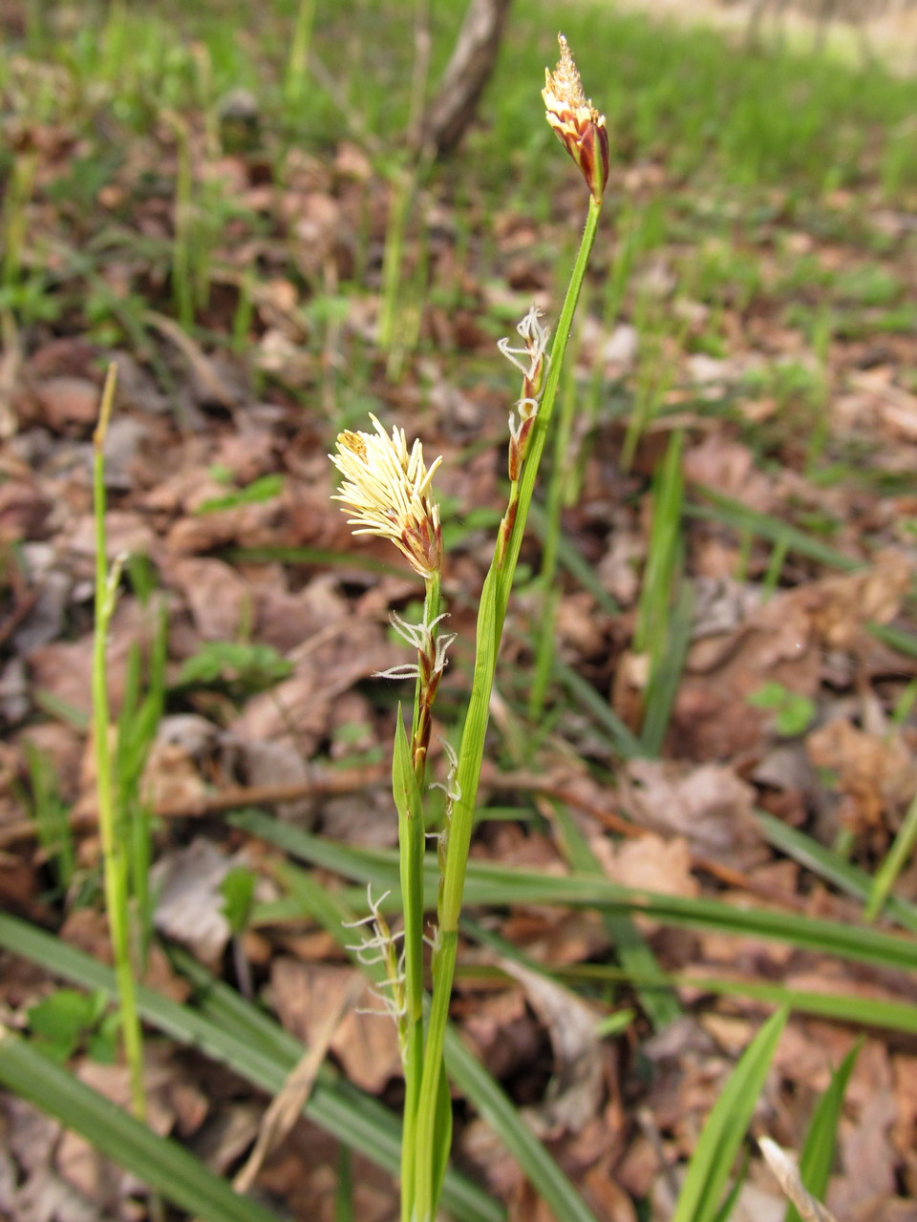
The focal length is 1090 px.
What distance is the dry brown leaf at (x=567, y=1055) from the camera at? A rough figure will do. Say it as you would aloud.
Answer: seven inches
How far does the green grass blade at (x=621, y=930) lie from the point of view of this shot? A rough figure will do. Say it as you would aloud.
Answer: eight inches
